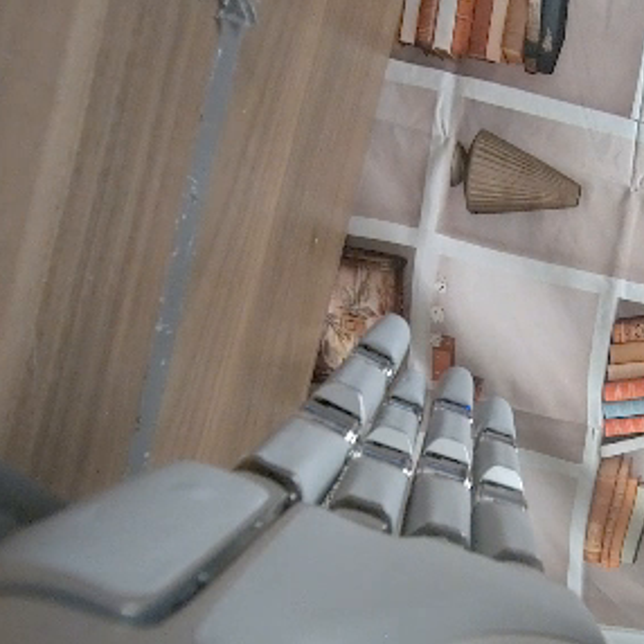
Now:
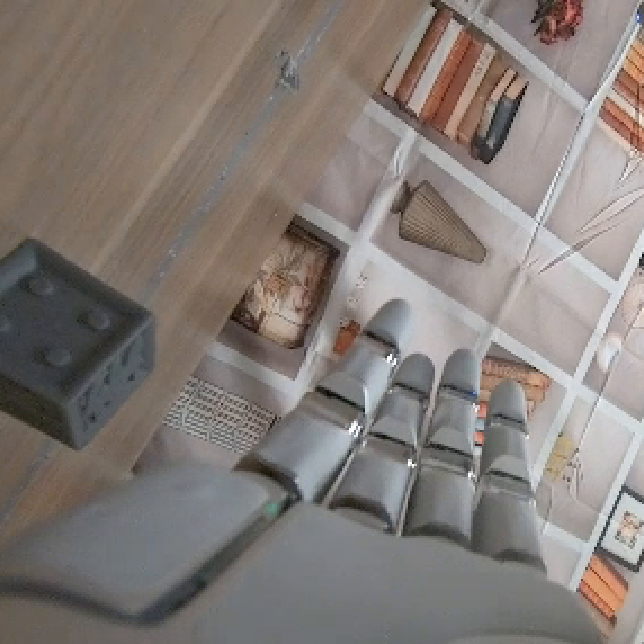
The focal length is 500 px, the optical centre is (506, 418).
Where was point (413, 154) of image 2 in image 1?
[457, 103]
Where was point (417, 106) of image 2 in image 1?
[446, 42]
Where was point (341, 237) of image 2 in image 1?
[403, 241]
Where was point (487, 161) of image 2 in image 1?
[550, 69]
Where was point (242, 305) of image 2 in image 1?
[320, 362]
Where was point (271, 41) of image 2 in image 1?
out of view
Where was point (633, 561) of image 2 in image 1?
out of view
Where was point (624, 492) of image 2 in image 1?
out of view
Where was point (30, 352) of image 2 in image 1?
out of view
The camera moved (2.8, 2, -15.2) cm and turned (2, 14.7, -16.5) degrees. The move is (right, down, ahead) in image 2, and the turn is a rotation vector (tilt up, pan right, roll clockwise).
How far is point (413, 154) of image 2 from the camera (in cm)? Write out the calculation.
Same point in image 1: (457, 103)
Lens distortion: small, but non-square pixels can throw off triangulation
Depth by eye ≈ 64.7 cm
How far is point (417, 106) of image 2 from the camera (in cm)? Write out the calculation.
Same point in image 1: (446, 42)
Lens distortion: small, but non-square pixels can throw off triangulation
Depth by eye ≈ 64.2 cm
